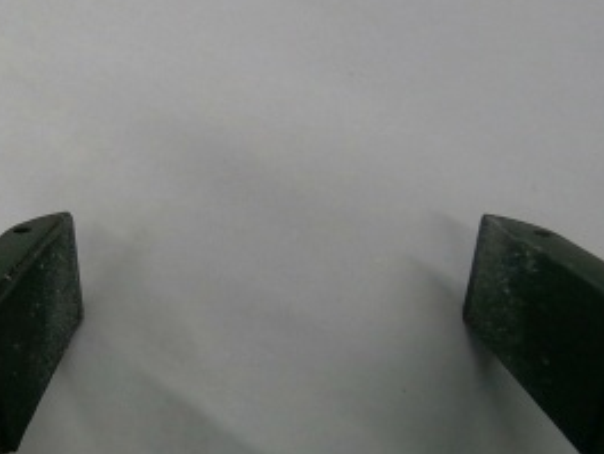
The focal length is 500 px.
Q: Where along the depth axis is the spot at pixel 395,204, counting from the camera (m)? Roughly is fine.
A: I'd say 0.12 meters.
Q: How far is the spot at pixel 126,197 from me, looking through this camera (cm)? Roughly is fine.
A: 11 centimeters from the camera.
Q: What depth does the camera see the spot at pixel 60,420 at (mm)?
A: Somewhere near 86 millimeters.
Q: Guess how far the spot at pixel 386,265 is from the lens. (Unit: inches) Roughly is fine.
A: Its depth is about 4 inches.
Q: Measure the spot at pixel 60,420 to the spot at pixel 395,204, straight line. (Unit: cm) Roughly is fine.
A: Somewhere around 8 centimeters.
